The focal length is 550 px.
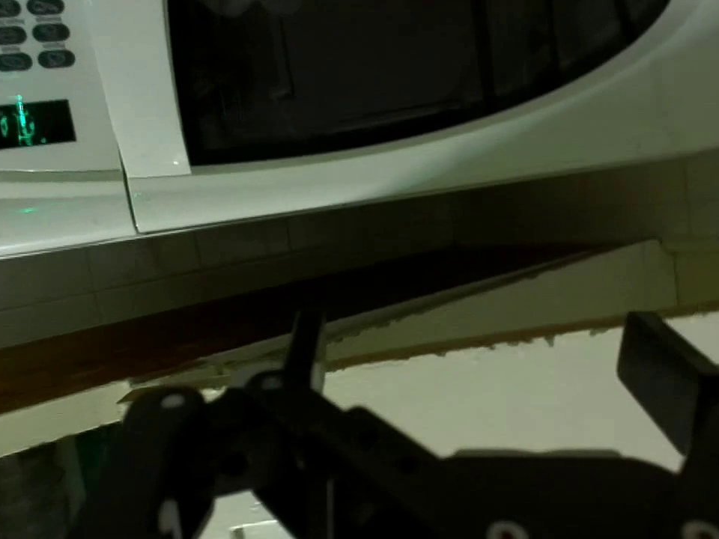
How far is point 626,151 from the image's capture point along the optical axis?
0.345 metres

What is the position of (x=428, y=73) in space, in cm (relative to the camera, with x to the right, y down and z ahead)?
(4.0, -11.4, 31.9)

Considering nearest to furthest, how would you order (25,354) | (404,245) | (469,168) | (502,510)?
(502,510) → (469,168) → (25,354) → (404,245)

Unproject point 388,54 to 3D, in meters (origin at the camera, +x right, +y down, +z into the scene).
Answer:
(0.016, -0.122, 0.312)

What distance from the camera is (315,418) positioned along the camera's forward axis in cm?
9.6

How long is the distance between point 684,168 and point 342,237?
1.298 feet

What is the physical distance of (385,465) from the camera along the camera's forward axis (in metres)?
0.084

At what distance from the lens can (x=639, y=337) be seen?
0.149m

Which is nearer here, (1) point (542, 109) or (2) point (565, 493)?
(2) point (565, 493)

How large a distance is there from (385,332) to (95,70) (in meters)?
0.222

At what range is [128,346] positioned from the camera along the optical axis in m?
0.431

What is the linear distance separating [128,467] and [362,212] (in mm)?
658

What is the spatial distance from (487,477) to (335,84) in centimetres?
26.0

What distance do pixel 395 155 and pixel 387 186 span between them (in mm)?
18

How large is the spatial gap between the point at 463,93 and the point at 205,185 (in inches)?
6.23

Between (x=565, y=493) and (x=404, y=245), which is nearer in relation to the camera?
(x=565, y=493)

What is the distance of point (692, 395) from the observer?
125 mm

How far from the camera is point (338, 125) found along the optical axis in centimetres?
30.7

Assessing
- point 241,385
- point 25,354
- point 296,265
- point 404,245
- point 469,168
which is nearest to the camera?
point 241,385

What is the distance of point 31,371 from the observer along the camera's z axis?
397 millimetres

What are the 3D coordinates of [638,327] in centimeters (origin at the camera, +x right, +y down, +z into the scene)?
(7.6, 1.6, 14.9)

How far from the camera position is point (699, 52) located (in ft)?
1.105

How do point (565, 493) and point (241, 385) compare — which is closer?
point (565, 493)
